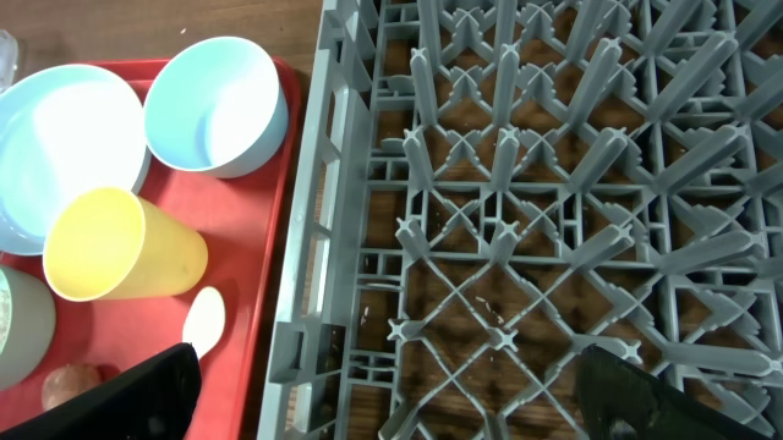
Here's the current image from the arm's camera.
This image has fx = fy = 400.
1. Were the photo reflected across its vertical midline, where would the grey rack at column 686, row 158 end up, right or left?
left
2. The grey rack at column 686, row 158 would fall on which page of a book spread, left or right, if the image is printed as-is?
right
